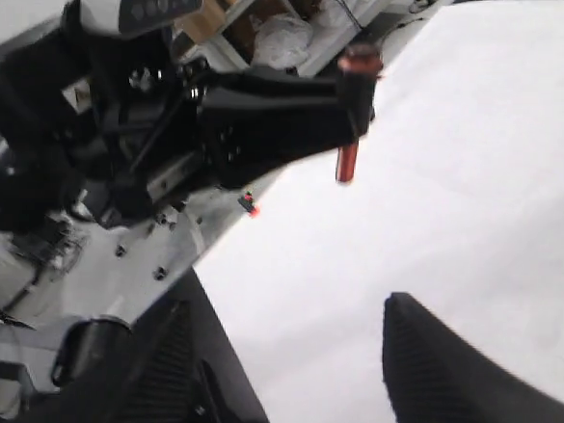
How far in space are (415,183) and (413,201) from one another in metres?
0.03

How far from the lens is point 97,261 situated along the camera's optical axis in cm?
289.1

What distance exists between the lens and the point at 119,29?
0.20 metres

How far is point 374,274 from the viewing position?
479 millimetres

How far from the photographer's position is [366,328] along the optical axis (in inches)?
17.58

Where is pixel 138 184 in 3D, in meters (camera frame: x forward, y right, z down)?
(0.223, -0.068, -0.013)

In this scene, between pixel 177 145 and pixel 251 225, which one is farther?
pixel 251 225

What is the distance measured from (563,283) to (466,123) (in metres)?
0.23

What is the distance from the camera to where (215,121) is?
0.701 feet

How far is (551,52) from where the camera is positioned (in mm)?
508

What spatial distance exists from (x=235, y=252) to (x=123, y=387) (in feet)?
1.91

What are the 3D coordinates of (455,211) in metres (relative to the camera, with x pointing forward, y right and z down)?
(0.463, 0.168, 0.000)

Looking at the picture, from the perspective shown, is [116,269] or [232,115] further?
[116,269]

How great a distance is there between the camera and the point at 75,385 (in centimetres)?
8.3

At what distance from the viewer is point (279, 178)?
71.2cm

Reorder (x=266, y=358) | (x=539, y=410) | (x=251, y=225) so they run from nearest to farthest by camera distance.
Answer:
(x=539, y=410) < (x=266, y=358) < (x=251, y=225)

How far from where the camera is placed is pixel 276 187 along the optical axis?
70.3 centimetres

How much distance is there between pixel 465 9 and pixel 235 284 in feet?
1.64

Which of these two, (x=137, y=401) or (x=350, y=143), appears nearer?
(x=137, y=401)

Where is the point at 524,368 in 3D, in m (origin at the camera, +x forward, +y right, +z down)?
(0.340, 0.171, 0.110)

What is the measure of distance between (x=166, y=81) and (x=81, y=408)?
0.19m

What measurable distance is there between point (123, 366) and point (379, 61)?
0.16 meters

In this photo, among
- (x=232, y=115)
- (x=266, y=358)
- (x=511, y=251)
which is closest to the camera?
(x=232, y=115)
